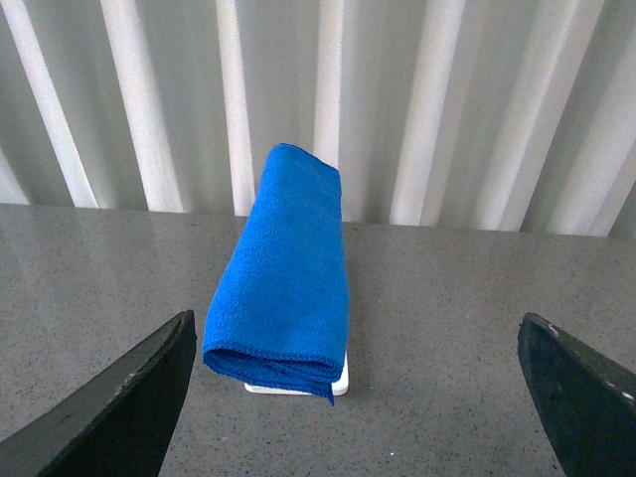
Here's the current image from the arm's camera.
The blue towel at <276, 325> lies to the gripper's left.
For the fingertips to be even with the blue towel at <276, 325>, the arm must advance 5.7 in.
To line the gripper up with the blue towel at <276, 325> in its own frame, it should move 1.5 in left and 5.0 in down.
